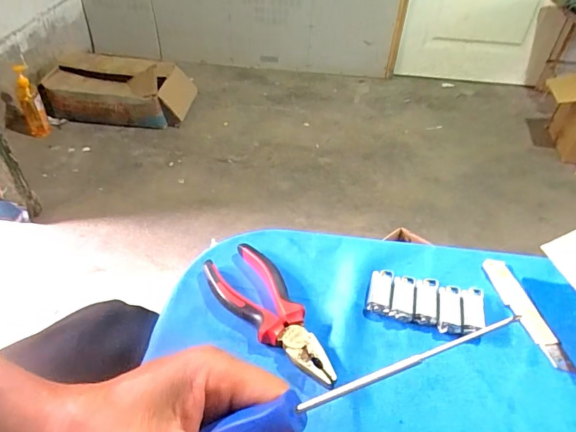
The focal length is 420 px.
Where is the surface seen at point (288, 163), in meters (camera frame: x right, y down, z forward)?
(0.000, -0.205, 1.622)

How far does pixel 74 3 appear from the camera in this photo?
2051mm

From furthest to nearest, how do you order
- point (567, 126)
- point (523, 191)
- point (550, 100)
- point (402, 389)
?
point (550, 100) → point (567, 126) → point (523, 191) → point (402, 389)

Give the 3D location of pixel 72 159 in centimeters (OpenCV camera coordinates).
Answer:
(-80.1, -21.0, 155.3)

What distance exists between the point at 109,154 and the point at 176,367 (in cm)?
153.3

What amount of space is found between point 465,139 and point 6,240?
172.0cm

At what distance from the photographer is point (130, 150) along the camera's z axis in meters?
1.604

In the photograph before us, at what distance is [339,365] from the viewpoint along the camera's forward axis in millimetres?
333

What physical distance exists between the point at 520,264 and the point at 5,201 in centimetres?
136.0

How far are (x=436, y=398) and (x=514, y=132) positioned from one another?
5.789ft

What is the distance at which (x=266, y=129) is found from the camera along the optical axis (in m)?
1.779

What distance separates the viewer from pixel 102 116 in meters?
1.658

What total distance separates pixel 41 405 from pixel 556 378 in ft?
1.199

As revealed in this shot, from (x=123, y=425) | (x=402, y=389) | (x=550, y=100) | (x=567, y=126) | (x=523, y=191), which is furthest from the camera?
(x=550, y=100)

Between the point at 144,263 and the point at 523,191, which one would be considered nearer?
the point at 144,263

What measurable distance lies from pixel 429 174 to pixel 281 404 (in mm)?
1506

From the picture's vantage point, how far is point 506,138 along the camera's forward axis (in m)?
1.755

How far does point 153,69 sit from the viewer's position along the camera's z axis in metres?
1.702

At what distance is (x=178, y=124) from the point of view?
68.66 inches

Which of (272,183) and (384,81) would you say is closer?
(272,183)

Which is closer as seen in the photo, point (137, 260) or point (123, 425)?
point (123, 425)

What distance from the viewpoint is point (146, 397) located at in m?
0.201

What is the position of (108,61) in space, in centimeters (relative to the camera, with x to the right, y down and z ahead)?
(-78.2, -67.3, 181.6)
